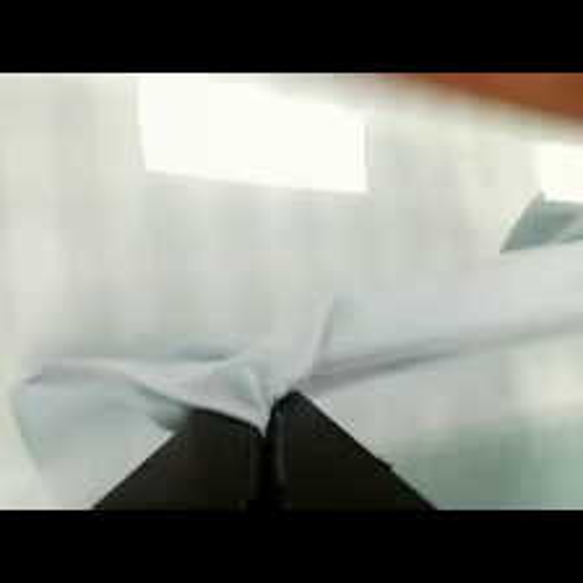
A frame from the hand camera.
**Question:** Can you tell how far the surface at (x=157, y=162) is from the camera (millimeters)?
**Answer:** about 549 millimeters

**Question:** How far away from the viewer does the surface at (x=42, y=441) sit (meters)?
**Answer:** about 0.451 meters

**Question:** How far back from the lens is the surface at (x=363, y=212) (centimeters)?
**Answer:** about 67.1 centimeters

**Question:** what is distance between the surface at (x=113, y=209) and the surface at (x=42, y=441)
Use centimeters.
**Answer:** about 19.5 centimeters

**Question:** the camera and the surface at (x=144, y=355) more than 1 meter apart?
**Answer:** no

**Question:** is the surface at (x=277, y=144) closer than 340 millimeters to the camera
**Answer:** no

